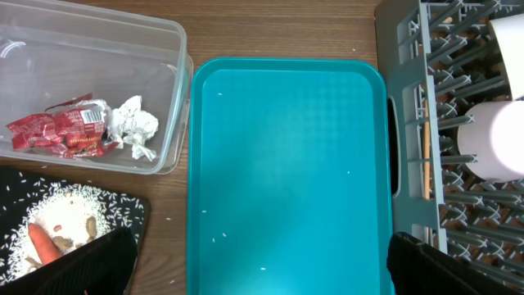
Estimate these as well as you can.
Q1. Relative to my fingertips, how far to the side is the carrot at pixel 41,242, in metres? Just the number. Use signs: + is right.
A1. -0.303

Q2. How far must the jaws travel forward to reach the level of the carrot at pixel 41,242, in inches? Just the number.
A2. 7.7

